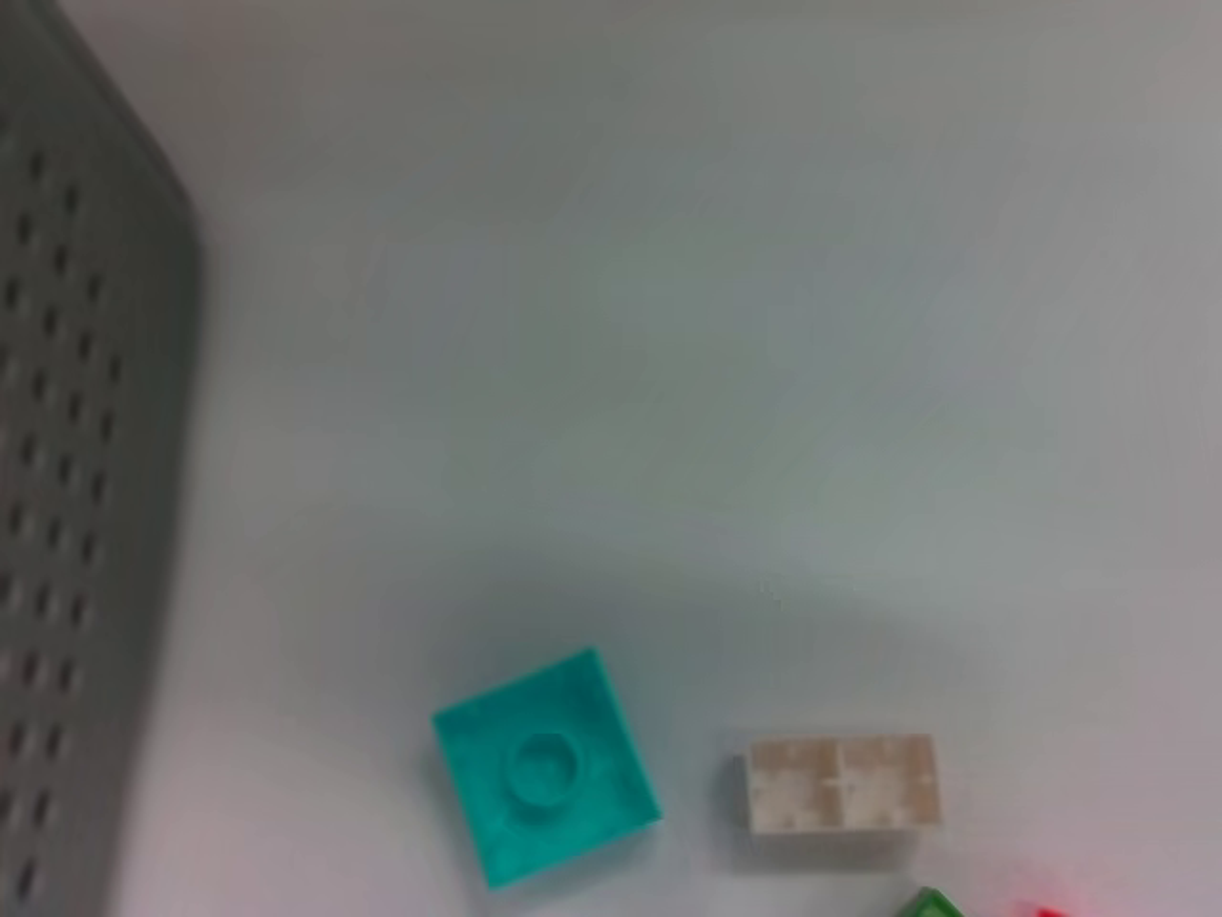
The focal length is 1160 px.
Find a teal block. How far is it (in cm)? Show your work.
Position in the image: (541, 753)
Edges: (508, 684), (578, 855)
Size in pixels = sqrt((578 - 508)**2 + (855 - 684)**2) = 185 px
Physical size ~ 3.1 cm
Distance = focal length * physical size / size in pixels = 1160 * 3.1 / 185 = 19.4 cm
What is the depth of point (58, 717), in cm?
18.0
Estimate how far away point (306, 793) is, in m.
0.21
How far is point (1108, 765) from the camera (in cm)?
20.3
